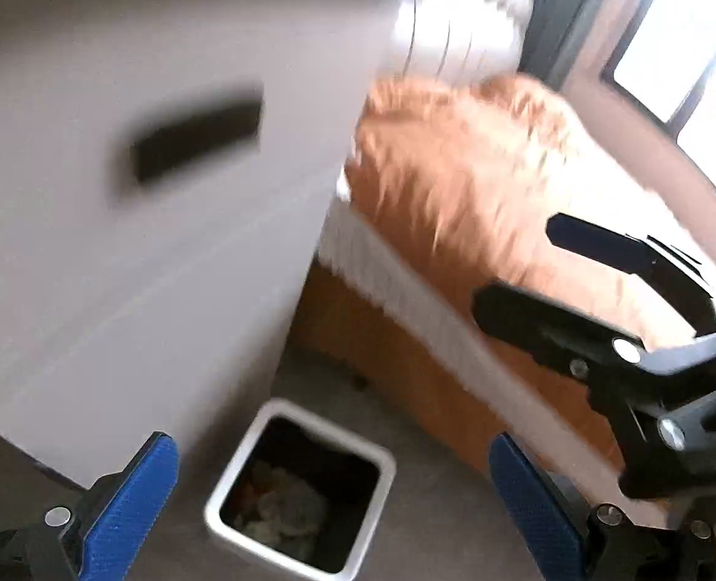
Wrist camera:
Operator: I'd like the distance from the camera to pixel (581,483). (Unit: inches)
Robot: 19.8 inches
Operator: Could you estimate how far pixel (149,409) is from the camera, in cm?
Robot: 26.4 centimeters
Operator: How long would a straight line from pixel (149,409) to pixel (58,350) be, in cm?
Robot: 14.2 centimeters
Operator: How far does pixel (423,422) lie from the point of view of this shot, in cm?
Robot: 66.6 centimeters
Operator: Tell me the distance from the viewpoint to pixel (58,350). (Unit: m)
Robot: 0.141 meters
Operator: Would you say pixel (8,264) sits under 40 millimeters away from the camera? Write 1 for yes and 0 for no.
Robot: 0
